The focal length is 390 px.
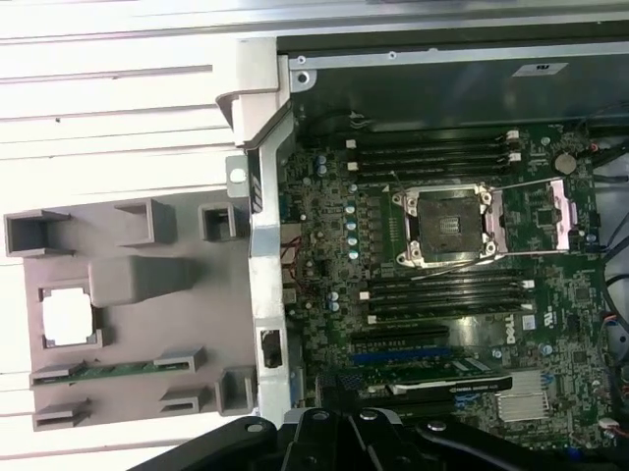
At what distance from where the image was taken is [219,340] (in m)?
0.365

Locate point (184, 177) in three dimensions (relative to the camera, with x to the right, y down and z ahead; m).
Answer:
(-0.125, -0.062, 0.377)

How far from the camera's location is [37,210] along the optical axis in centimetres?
33.0

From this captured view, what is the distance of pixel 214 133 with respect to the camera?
1.246ft

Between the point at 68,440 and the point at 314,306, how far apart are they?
0.268 metres

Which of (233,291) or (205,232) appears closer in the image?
(205,232)

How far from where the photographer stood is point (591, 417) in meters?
0.357

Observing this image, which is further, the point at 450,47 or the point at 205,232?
the point at 205,232

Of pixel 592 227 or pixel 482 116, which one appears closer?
pixel 482 116

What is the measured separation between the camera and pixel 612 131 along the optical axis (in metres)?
0.382

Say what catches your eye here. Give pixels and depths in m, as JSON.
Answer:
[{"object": "cpu", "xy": [72, 316], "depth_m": 0.349}]

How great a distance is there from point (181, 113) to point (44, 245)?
18.0 centimetres

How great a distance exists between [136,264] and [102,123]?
22.0 cm

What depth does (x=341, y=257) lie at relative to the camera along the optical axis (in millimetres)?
358

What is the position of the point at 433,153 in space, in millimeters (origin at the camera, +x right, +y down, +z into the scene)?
(113, -82, 362)

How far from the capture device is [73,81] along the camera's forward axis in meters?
0.380

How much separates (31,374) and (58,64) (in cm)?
29.6

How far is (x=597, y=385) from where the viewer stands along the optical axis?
14.11 inches
